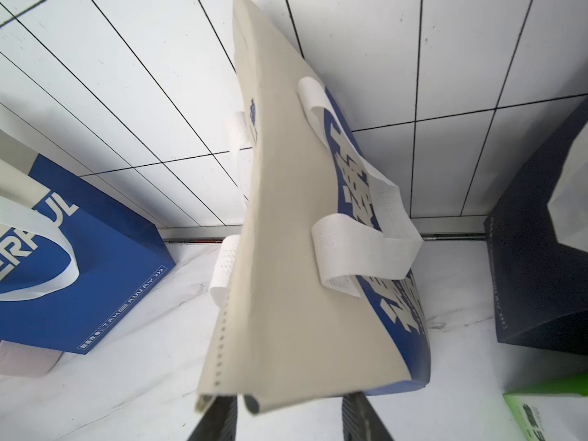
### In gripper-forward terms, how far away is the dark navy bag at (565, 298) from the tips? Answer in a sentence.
Along the tool axis, the dark navy bag at (565, 298) sits beyond the tool tip by 6.9 cm.

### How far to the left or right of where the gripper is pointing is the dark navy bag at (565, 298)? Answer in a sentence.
Compared with the fingertips, the dark navy bag at (565, 298) sits off to the side by 16.1 cm to the right.

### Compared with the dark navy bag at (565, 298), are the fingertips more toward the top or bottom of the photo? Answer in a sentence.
The fingertips are closer to the bottom edge than the dark navy bag at (565, 298).

